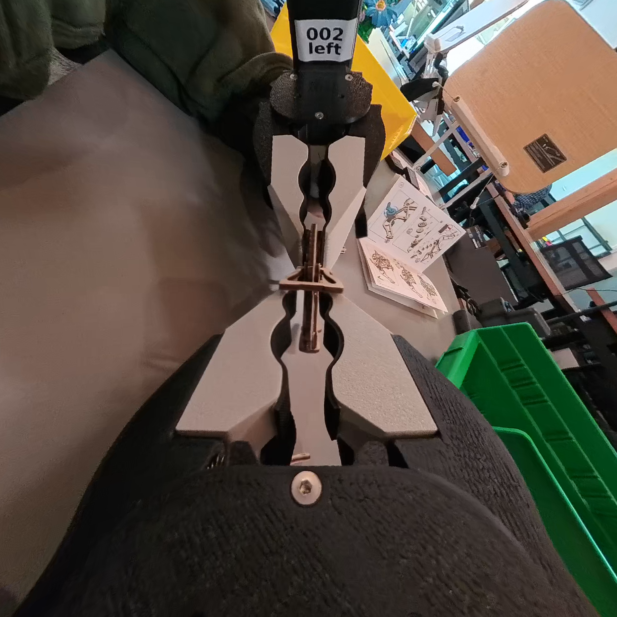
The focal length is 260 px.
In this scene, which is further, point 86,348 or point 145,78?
point 145,78

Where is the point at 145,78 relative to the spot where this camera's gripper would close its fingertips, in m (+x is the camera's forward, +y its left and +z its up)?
(0.081, 0.147, 0.194)

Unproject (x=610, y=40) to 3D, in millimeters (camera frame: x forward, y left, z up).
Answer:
(3616, -4213, 3737)

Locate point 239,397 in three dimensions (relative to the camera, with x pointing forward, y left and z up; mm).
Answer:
(73, 19, -25)

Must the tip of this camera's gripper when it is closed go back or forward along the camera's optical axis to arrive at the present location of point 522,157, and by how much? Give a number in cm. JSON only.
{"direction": "forward", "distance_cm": 38.1}

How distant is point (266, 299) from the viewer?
116 mm

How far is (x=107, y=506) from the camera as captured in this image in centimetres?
5.1

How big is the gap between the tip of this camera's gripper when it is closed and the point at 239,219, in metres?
0.118

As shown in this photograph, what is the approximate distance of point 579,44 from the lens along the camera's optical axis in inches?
19.33

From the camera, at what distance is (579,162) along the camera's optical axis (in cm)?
49.4

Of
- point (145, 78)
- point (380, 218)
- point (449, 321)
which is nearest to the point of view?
point (145, 78)

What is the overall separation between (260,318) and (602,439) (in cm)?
40.6

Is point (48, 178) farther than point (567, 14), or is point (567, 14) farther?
point (567, 14)

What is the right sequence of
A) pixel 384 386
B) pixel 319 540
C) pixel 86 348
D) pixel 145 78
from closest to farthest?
1. pixel 319 540
2. pixel 384 386
3. pixel 86 348
4. pixel 145 78

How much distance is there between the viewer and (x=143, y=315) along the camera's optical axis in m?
0.148

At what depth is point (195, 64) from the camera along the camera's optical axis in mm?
225

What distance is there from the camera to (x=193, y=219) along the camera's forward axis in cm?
19.8

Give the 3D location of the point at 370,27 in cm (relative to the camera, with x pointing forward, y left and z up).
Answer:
(80.1, -19.2, 86.9)

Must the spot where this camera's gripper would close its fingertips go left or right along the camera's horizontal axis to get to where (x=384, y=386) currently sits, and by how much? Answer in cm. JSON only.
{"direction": "right", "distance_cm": 2.2}

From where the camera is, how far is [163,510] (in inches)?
1.85

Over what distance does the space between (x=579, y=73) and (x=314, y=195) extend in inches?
26.24

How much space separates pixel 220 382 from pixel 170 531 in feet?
0.121

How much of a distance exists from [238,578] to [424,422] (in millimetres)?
50

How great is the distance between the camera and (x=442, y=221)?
0.373m

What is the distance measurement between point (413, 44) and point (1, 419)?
6.335m

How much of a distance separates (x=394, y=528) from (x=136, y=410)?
0.129 m

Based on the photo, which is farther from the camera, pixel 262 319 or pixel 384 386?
pixel 262 319
